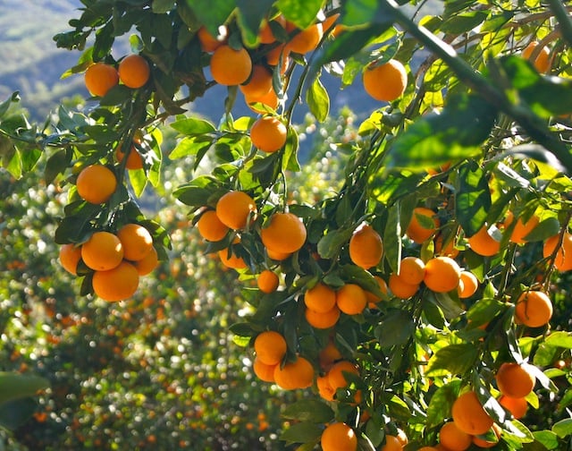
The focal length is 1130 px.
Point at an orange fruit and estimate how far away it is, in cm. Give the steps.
Location: (116, 282)
Edge pixels: (93, 290), (138, 275)
Apparent size = sqrt((138 - 93)^2 + (290 - 275)^2) = 47 px
Physical size: about 7.5 cm
Depth = focal length * physical size / apparent size = 1130 * 7.5 / 47 = 180.3 cm
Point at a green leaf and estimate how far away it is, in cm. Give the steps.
Location: (444, 134)
Edge pixels: (388, 164), (494, 109)
Apparent size = sqrt((494 - 388)^2 + (164 - 109)^2) = 119 px
Physical size: about 8.9 cm
Depth = focal length * physical size / apparent size = 1130 * 8.9 / 119 = 84.5 cm
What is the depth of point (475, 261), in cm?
188.7
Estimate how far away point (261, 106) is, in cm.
181.6
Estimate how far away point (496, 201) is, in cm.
151.2
